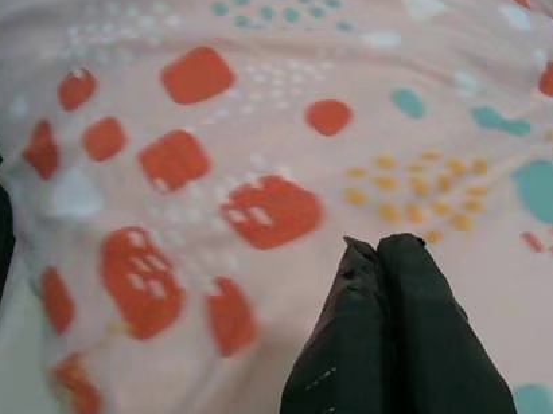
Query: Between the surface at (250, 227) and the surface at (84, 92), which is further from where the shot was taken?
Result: surface at (84, 92)
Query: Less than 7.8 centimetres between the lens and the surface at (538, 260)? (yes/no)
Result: No
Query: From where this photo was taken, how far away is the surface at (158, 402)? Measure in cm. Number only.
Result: 20.1
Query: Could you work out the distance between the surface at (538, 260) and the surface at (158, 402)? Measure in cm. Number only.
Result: 14.6
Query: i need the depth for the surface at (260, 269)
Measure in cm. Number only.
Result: 20.2
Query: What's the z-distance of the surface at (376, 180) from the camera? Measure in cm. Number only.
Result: 21.0
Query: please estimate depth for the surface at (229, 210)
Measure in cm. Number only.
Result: 21.4
